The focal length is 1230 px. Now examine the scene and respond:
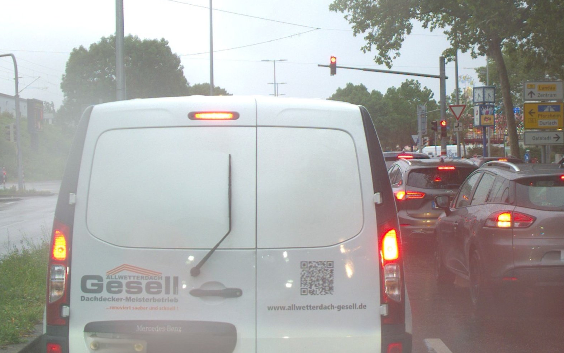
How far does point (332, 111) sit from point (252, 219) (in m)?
0.65

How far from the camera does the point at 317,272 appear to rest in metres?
5.47

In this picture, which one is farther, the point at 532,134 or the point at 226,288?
the point at 532,134

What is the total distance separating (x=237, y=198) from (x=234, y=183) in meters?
0.07

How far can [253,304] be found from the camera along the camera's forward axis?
5498 millimetres

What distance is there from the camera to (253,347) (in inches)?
214

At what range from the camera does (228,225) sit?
5.47m

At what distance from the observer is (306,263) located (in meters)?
5.49

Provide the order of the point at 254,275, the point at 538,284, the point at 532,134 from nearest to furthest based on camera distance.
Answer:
the point at 254,275 → the point at 538,284 → the point at 532,134

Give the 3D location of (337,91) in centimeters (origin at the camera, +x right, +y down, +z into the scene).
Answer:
(25, -38, 549)

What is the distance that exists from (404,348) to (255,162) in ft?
3.50

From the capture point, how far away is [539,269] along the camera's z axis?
11315 millimetres

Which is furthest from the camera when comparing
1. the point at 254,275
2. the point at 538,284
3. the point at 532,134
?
the point at 532,134

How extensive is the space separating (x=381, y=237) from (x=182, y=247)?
89cm

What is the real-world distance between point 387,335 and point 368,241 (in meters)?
0.43

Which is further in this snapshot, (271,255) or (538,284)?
(538,284)

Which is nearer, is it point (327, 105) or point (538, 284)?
point (327, 105)

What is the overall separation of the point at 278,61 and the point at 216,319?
46.3 inches

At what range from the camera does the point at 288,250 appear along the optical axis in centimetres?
551

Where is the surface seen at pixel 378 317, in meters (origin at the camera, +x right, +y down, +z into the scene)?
(0.43, 0.63, 5.51)

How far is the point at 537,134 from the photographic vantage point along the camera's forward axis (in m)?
43.4

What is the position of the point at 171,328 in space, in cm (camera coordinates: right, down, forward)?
(-49, 67, 547)

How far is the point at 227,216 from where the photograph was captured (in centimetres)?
548
